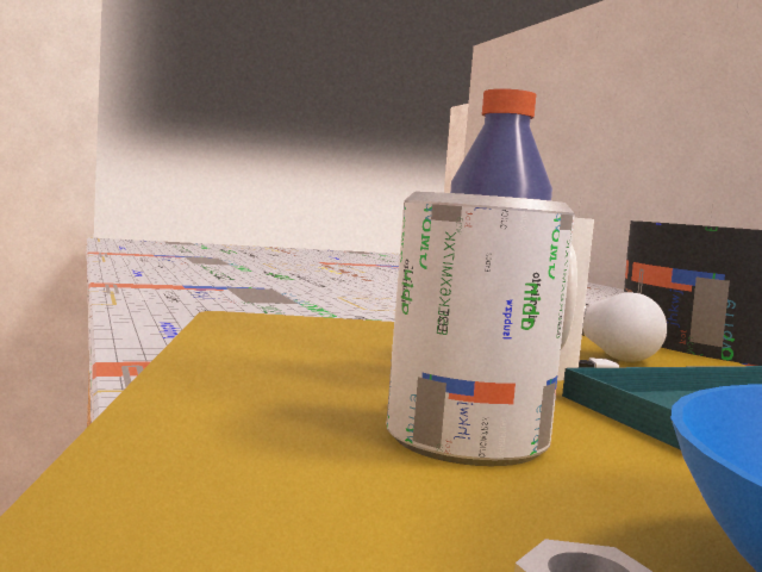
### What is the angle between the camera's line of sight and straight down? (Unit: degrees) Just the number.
84

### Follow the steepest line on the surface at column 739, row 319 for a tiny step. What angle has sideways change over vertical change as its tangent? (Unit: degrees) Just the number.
2

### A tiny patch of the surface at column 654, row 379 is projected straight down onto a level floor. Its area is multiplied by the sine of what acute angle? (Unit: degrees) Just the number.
0

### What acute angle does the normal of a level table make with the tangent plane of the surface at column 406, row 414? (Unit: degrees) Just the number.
0

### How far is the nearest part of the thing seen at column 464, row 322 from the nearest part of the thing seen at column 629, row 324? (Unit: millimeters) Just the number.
206

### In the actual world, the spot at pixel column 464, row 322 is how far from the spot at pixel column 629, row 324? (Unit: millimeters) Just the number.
281

